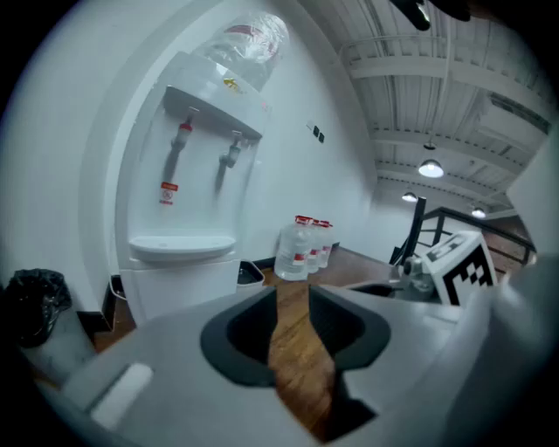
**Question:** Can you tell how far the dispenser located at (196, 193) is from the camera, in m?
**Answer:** approximately 0.253 metres

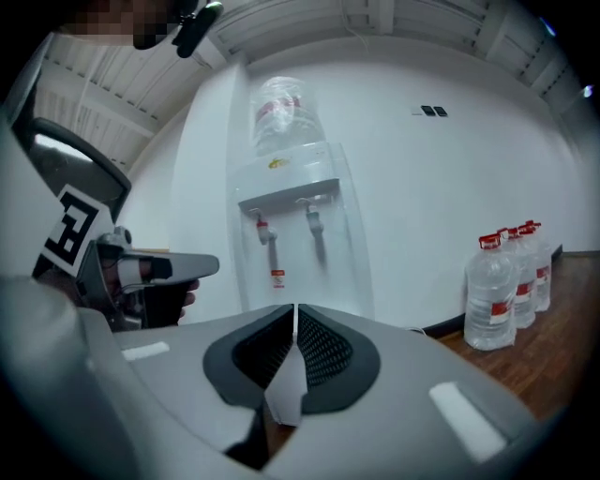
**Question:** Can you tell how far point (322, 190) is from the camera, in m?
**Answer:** approximately 0.293 metres

